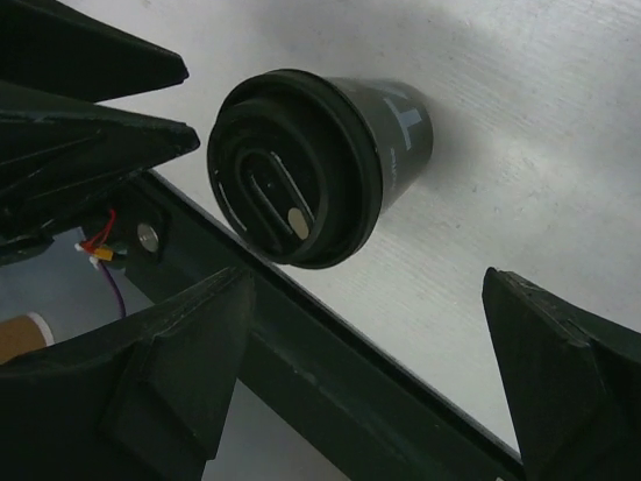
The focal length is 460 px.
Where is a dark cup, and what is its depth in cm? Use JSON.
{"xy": [311, 154], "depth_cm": 18.0}
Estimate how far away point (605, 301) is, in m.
0.249
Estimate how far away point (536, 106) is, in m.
0.236
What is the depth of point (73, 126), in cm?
15.8
